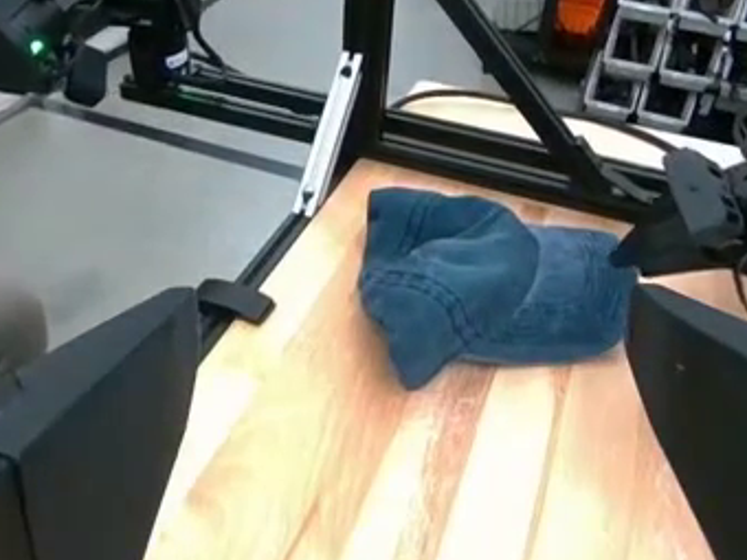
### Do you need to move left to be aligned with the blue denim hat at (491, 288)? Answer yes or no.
No.

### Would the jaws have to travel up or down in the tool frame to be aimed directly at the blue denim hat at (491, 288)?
You'd move down.

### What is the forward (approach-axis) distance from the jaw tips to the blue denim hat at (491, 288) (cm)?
32.2 cm along the approach axis.

